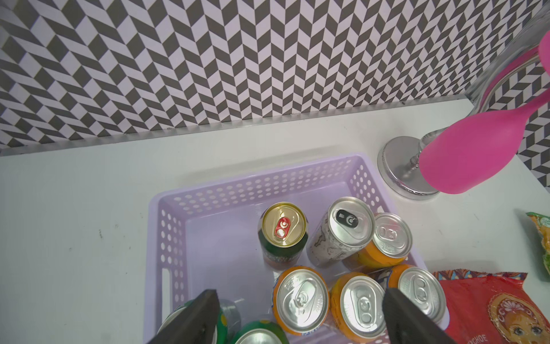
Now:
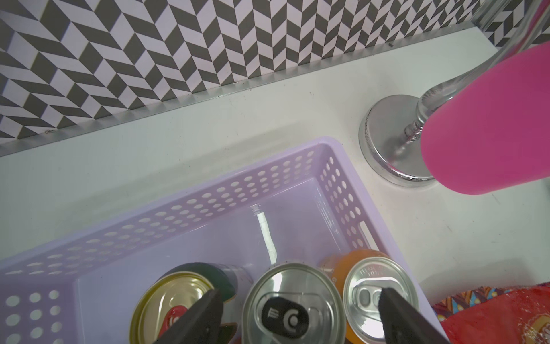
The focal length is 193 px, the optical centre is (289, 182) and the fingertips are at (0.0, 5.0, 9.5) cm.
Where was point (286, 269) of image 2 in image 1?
[346, 200]
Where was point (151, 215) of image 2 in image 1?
[243, 183]
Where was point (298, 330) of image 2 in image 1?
[352, 224]
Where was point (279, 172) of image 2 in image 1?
[327, 170]
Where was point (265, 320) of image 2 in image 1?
[337, 217]
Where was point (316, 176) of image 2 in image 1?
[346, 180]
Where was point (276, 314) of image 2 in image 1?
[343, 216]
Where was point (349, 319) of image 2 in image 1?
[374, 239]
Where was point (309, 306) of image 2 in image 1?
[358, 217]
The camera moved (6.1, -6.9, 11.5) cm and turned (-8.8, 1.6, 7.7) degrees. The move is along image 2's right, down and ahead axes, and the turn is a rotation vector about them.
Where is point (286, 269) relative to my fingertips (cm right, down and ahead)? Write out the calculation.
Same point in image 1: (346, 200)
Lens distortion: small
Corrected for the turn = (346, 200) rotated by (8.8, -1.6, -7.7) degrees = (340, 163)
Parallax in y = 163 − 269 = -106 px
Pixels from centre = 163 − 182 = -19 px
Depth = (focal length × move down − pixels from centre × move ahead) / parallax = (193 × (-6.9) − (-19) × 11.5) / (-106) = (-1331.7 − (-218.5)) / (-106) = -1113.2 / (-106) = 10.5 cm
Right of the camera ≈ -0.2 cm
Down from the camera ≈ 4.4 cm
Offset = (right, down, depth) − fingertips = (-0.2, 4.4, 10.5) − (0.0, 5.0, 9.5) = (-0.2, -0.6, 1.0) cm
Between the fingers? maybe
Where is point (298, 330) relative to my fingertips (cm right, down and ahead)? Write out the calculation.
Same point in image 1: (352, 224)
Lens distortion: small
Corrected for the turn = (352, 224) rotated by (8.8, -1.6, -7.7) degrees = (348, 185)
Parallax in y = 185 − 330 = -145 px
Pixels from centre = 185 − 182 = 3 px
Depth = (focal length × move down − pixels from centre × move ahead) / parallax = (193 × (-6.9) − 3 × 11.5) / (-145) = (-1331.7 − 34.5) / (-145) = -1366.2 / (-145) = 9.4 cm
Right of the camera ≈ 0.4 cm
Down from the camera ≈ 6.7 cm
Offset = (right, down, depth) − fingertips = (0.4, 6.7, 9.4) − (0.0, 5.0, 9.5) = (0.4, 1.7, -0.1) cm
Between the fingers? maybe
